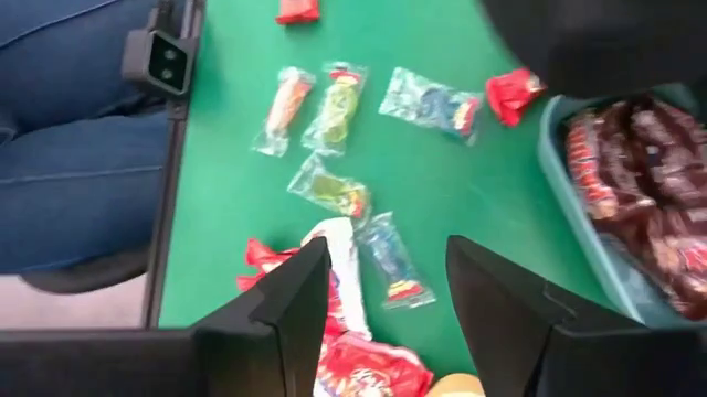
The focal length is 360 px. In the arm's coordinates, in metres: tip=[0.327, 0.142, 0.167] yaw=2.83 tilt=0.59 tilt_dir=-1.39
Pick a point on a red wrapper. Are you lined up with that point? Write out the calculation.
Red wrapper: pixel (514, 88)
Spot straight below the gripper: (434, 255)
Offset right in the image ≈ 0.059 m
Offset up in the image ≈ 0.114 m
Image right, in the arm's axes = (cos(yaw), sin(yaw)) = (cos(2.83), sin(2.83)) = (-0.952, 0.307)
Image up, in the arm's axes = (-sin(yaw), cos(yaw)) = (-0.307, -0.952)
Move = offset right × image right + offset up × image up = 0.059 × (-0.952, 0.307) + 0.114 × (-0.307, -0.952) = (-0.091, -0.090) m
Target = tip + move = (0.327, 0.142) + (-0.091, -0.090) = (0.236, 0.052) m
Distance to move = √((-0.091)² + (-0.090)²) = 0.128 m
Lined up (within 0.02 m)? 0.128 ≥ 0.02, so no
